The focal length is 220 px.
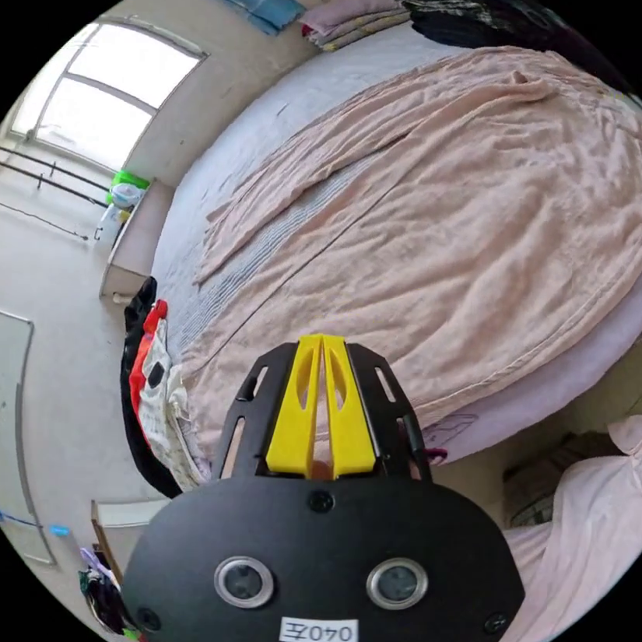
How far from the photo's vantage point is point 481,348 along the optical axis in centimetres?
13.3

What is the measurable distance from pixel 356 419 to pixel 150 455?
2.046 feet

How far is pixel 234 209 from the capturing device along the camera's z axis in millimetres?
481

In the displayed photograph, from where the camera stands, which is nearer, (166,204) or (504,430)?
(504,430)

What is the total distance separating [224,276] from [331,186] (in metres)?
0.247

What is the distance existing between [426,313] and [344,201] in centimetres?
17.0

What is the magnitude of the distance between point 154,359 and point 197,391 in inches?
10.46

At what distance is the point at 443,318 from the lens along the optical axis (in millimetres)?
156

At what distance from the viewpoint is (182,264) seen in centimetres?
62.4

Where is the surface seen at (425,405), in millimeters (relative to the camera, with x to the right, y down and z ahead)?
(76, 61, 142)

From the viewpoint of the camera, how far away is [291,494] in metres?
0.045

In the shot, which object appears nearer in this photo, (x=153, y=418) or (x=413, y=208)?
(x=413, y=208)

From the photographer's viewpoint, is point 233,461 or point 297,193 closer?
point 233,461

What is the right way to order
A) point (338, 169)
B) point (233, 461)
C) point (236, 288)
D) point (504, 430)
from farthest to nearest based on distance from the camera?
point (236, 288), point (338, 169), point (504, 430), point (233, 461)

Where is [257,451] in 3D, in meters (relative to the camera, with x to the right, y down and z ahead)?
(-0.021, 0.042, 0.061)

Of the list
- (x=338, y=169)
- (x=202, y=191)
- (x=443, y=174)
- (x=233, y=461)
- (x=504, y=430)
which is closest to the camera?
(x=233, y=461)

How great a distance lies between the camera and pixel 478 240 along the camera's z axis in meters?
0.152

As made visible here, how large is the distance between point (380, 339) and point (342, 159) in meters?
0.278

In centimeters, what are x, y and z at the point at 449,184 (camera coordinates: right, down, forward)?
(13.0, -14.2, 17.7)

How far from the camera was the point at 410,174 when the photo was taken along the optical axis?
0.664ft

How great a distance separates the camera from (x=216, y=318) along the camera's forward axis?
345 mm

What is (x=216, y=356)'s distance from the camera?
0.319m

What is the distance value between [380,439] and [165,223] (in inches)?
64.21
